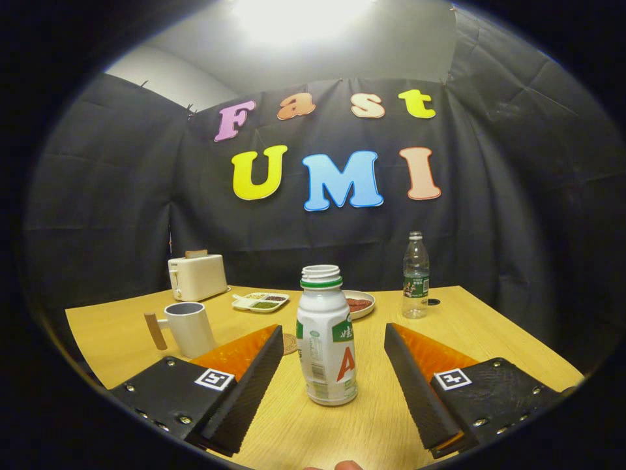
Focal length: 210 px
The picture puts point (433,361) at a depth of 7.8 centimetres.
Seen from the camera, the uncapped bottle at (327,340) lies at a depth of 16.8 centimetres.
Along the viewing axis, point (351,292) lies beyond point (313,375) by 38.6 centimetres.
